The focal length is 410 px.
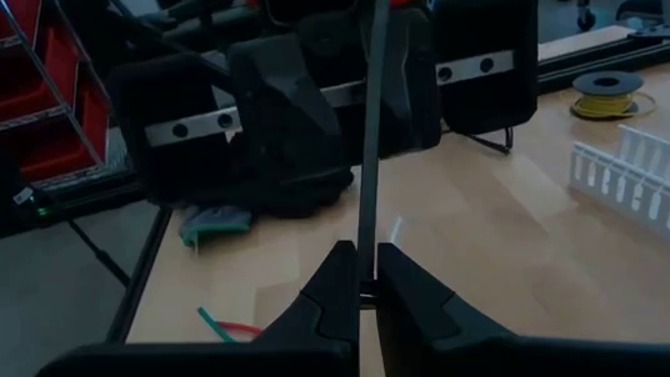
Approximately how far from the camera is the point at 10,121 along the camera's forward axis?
5.840 feet

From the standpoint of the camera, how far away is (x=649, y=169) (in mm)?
360

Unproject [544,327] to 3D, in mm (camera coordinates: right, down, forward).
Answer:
(143, 96, 279)

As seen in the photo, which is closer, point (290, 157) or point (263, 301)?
point (290, 157)

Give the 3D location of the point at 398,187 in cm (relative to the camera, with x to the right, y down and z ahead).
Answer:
(6.9, -0.1, 45.2)

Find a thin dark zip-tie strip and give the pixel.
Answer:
(366, 154)

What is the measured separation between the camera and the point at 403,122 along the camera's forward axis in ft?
0.479

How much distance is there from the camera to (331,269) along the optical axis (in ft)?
0.282

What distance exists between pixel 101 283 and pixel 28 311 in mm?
305

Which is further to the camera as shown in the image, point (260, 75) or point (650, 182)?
point (650, 182)

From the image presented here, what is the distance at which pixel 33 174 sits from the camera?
183.4 centimetres

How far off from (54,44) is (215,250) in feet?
6.940

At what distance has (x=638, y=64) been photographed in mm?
560

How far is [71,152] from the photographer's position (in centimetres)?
189.5

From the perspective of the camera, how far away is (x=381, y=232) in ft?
1.295

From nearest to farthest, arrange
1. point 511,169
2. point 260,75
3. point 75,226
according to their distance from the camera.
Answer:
point 260,75 → point 511,169 → point 75,226

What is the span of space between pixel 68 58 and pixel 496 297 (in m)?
2.398

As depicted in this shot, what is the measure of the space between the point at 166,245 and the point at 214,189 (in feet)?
0.939
